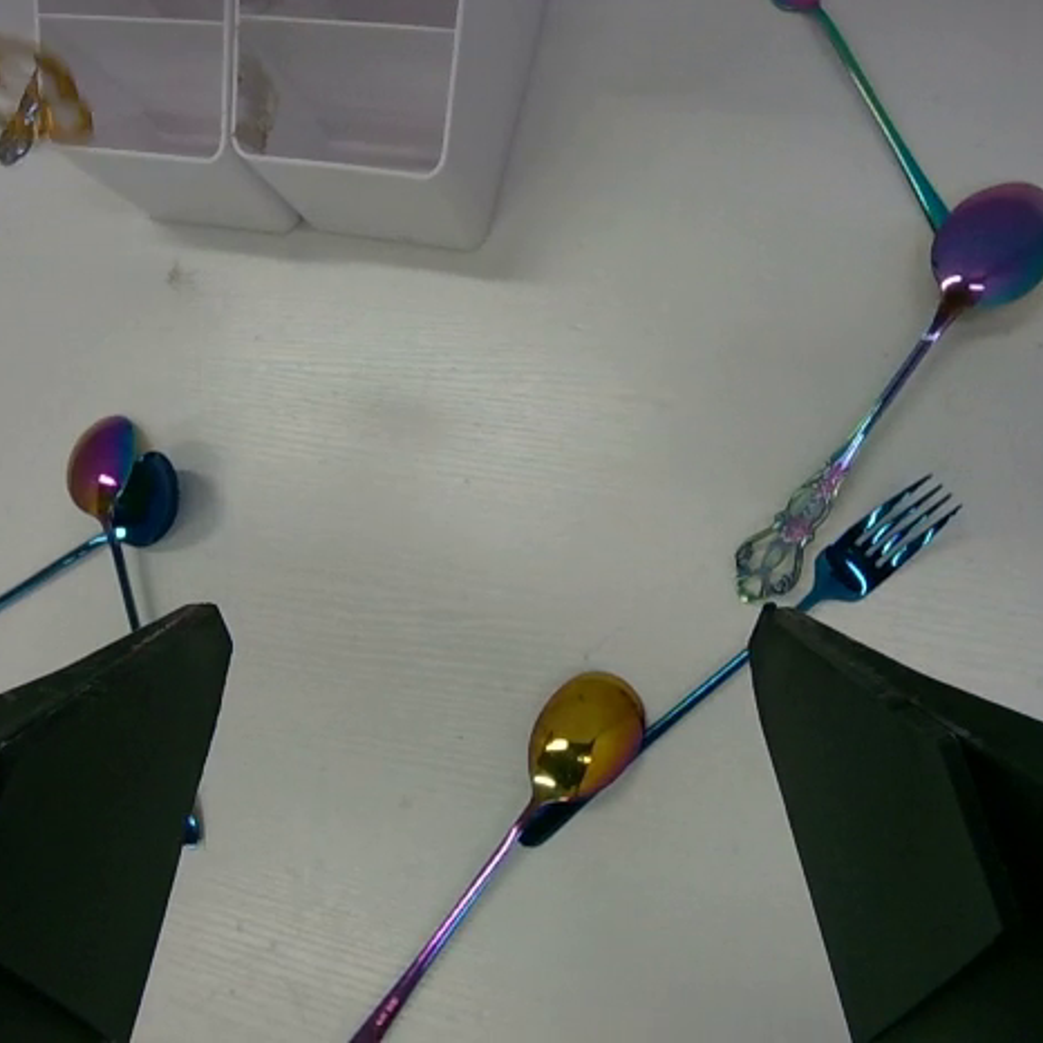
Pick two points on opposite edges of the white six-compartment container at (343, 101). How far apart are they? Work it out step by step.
Physical span ≈ 19.7 cm
Edge pixels: (92, 108), (518, 108)
Span in the image = 518 - 92 = 426 px
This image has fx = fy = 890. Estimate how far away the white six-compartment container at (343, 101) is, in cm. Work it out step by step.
Depth = focal length * physical span / span in the image = 890 * 19.7 / 426 = 41.2 cm
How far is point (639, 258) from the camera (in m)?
0.38
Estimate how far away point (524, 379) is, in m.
0.39
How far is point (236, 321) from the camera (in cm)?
42.5
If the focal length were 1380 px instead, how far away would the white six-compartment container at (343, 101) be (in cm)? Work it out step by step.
Depth = focal length * physical span / span in the image = 1380 * 19.7 / 426 = 63.8 cm
